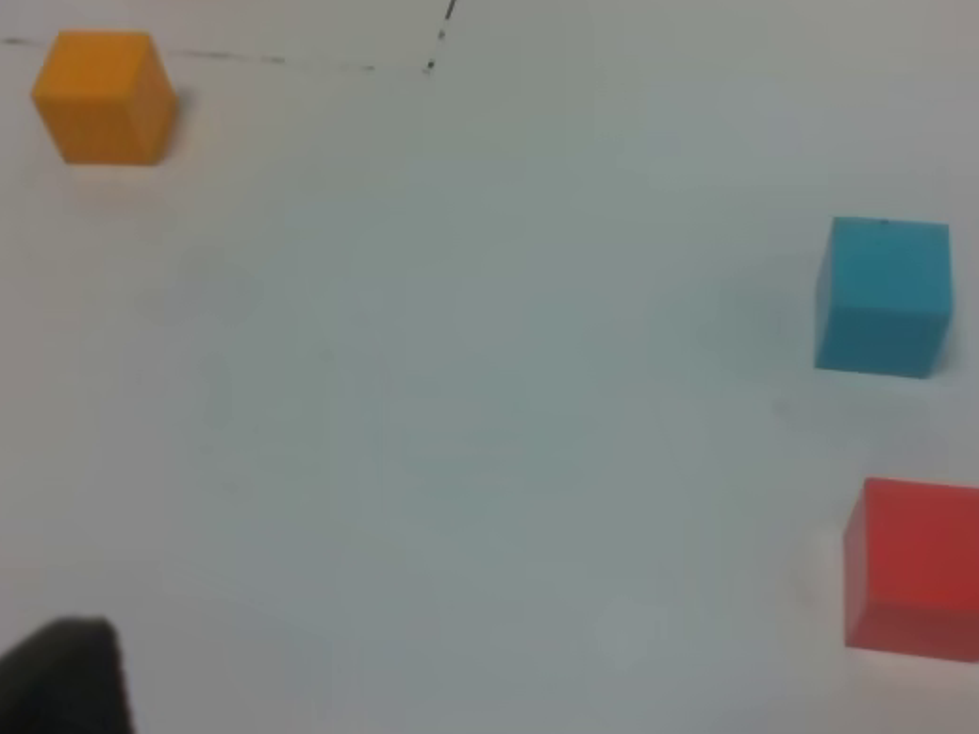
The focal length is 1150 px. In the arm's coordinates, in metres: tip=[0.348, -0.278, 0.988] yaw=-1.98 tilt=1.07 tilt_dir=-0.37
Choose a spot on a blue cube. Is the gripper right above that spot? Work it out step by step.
Blue cube: at (883, 297)
Going straight down, the gripper lands: below the picture
Error right in the picture ≈ 0.114 m
Error up in the picture ≈ 0.212 m
Picture right, in the arm's axes = (cos(yaw), sin(yaw)) = (cos(-1.98), sin(-1.98)) = (-0.398, -0.917)
Picture up, in the arm's axes = (-sin(yaw), cos(yaw)) = (0.917, -0.398)
Move = error right × picture right + error up × picture up = 0.114 × (-0.398, -0.917) + 0.212 × (0.917, -0.398) = (0.149, -0.189) m
New position = tip + move = (0.348, -0.278) + (0.149, -0.189) = (0.497, -0.467) m
Length of the move = √(0.149² + (-0.189)²) = 0.241 m
Lined up (within 0.02 m)? 0.241 ≥ 0.02, so no
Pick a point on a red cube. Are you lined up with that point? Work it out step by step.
Red cube: at (930, 567)
Going straight down, the gripper lands: below the picture
Error right in the picture ≈ 0.108 m
Error up in the picture ≈ 0.111 m
Picture right, in the arm's axes = (cos(yaw), sin(yaw)) = (cos(-1.98), sin(-1.98)) = (-0.398, -0.917)
Picture up, in the arm's axes = (-sin(yaw), cos(yaw)) = (0.917, -0.398)
Move = error right × picture right + error up × picture up = 0.108 × (-0.398, -0.917) + 0.111 × (0.917, -0.398) = (0.059, -0.143) m
New position = tip + move = (0.348, -0.278) + (0.059, -0.143) = (0.407, -0.421) m
Length of the move = √(0.059² + (-0.143)²) = 0.155 m
Lined up (within 0.02 m)? 0.155 ≥ 0.02, so no
